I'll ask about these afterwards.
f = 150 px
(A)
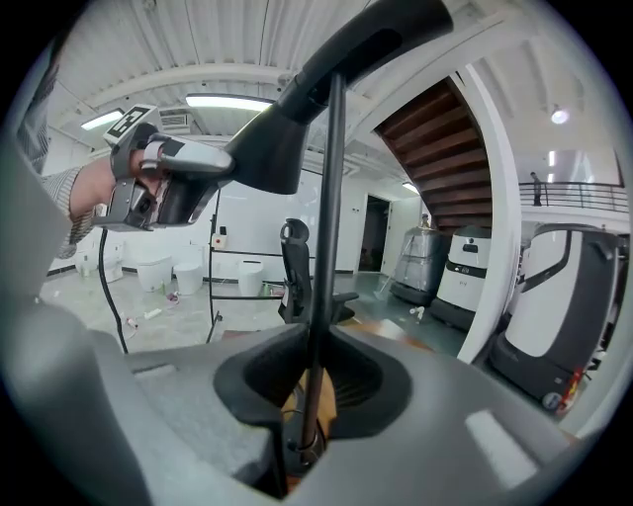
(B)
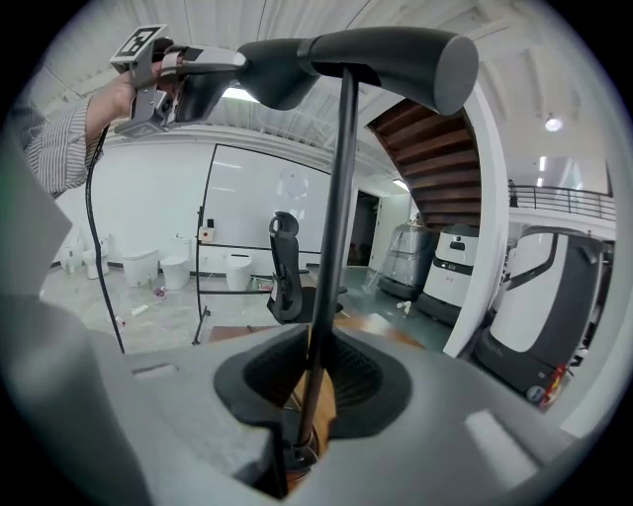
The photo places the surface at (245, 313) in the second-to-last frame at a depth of 1.7 meters.
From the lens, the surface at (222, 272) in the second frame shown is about 2.5 meters away.
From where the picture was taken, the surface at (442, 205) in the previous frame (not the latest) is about 2.1 meters away.
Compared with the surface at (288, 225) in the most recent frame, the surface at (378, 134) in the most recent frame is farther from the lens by 0.8 meters.
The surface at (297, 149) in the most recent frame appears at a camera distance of 2.4 meters.
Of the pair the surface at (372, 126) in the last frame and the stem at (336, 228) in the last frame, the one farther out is the surface at (372, 126) in the last frame.
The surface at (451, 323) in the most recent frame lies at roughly 1.1 meters from the camera.
